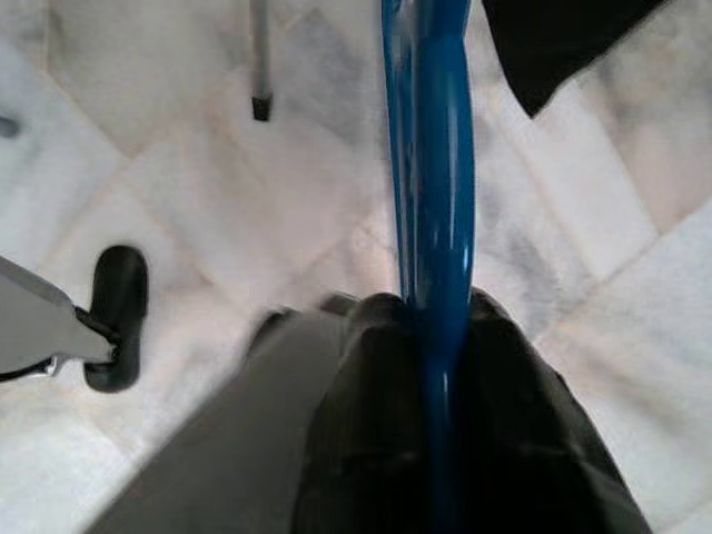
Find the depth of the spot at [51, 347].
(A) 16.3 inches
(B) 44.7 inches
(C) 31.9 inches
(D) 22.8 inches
A
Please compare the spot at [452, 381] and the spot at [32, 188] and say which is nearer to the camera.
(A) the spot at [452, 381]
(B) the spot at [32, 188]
A
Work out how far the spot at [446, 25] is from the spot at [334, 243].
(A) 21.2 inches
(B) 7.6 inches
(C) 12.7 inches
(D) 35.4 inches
A
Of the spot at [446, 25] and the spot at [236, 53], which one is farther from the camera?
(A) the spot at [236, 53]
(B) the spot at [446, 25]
A
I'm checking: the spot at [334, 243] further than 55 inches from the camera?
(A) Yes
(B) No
B
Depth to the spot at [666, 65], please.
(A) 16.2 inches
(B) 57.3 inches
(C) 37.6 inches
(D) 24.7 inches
D
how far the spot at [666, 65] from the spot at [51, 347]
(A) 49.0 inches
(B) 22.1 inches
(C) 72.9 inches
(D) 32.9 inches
D
